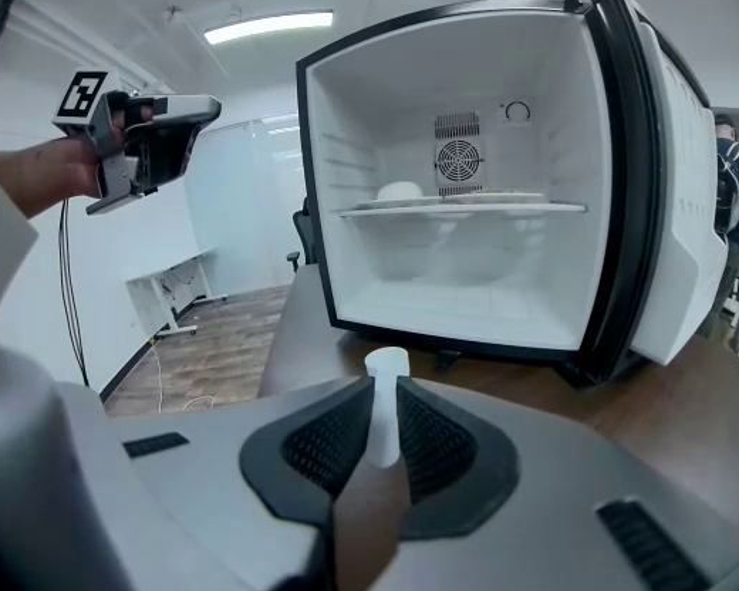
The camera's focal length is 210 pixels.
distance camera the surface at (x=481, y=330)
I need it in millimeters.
282 mm

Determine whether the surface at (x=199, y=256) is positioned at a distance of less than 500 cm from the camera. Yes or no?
Yes

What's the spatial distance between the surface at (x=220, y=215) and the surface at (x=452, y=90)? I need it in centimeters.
331.4 cm

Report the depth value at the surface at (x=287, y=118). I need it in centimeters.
233.1 cm

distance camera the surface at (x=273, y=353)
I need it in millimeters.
395 mm

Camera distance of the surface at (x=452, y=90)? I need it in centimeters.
27.4 cm

